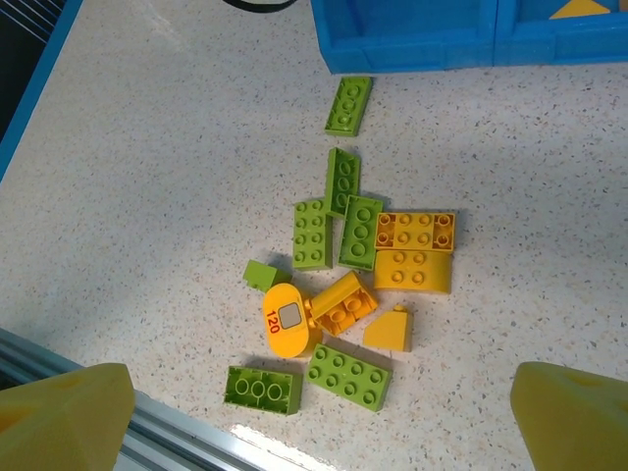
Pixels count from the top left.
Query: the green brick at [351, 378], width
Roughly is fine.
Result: 3 cm.
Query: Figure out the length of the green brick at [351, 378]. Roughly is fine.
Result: 6 cm.
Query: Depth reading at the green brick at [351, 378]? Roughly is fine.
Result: 30 cm.
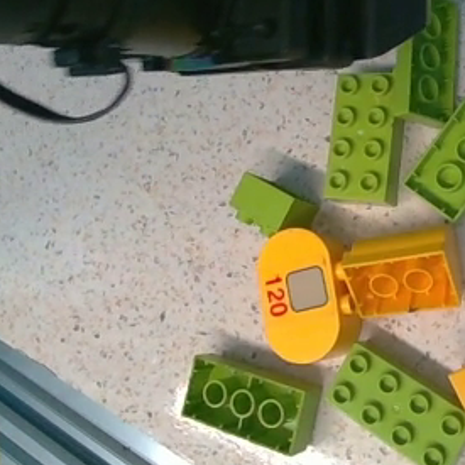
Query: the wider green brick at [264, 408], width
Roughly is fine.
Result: 4 cm.
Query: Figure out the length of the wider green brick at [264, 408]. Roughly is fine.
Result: 7 cm.
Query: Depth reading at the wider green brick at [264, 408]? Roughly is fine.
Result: 32 cm.
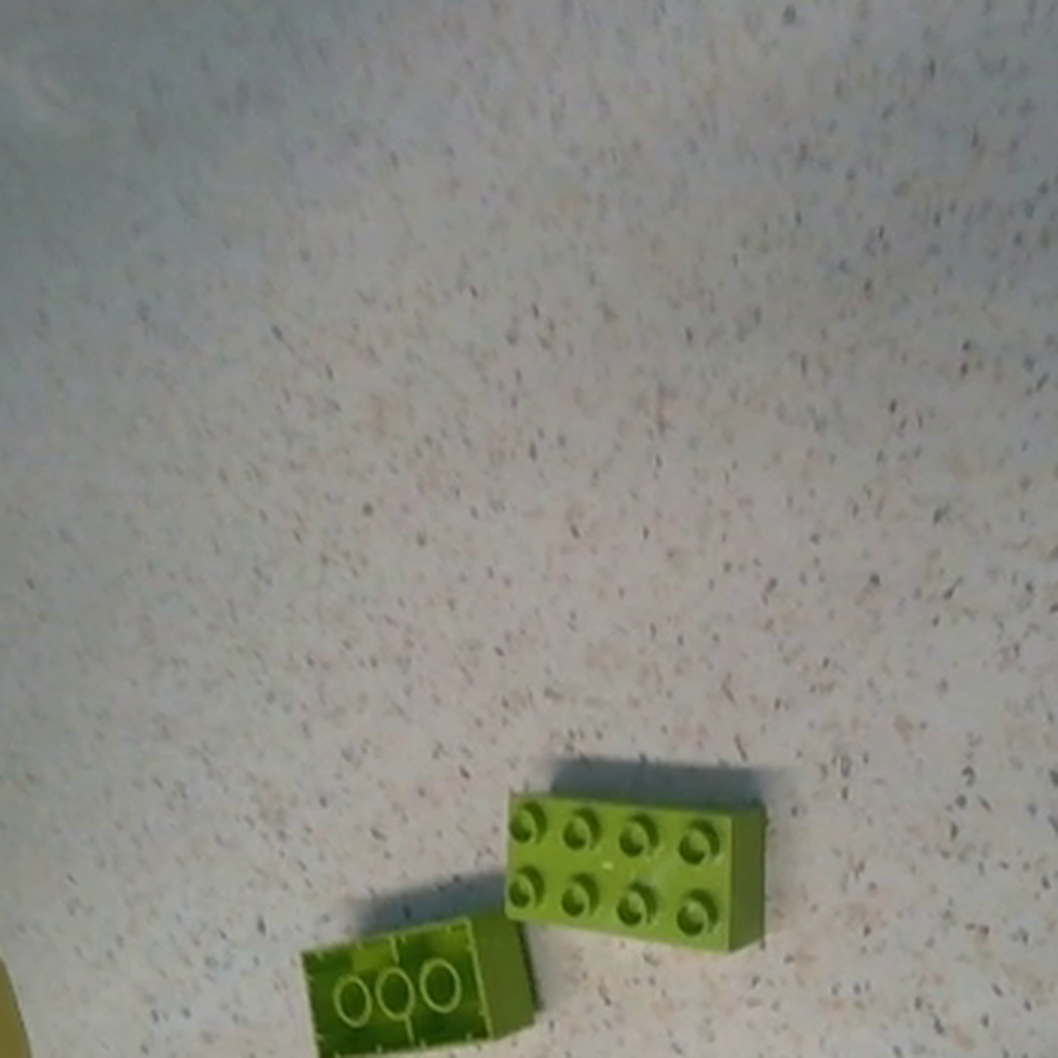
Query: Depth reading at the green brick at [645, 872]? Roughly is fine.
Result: 28 cm.
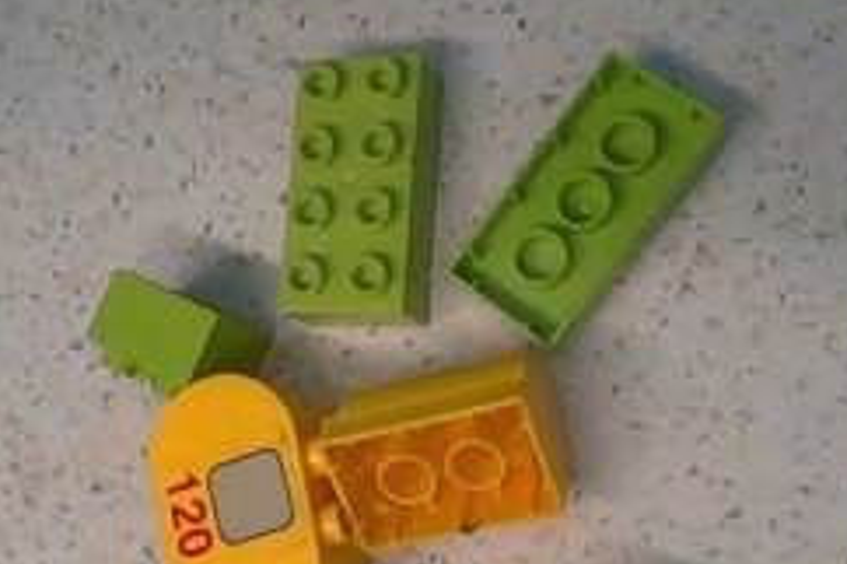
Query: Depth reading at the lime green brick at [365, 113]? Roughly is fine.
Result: 33 cm.
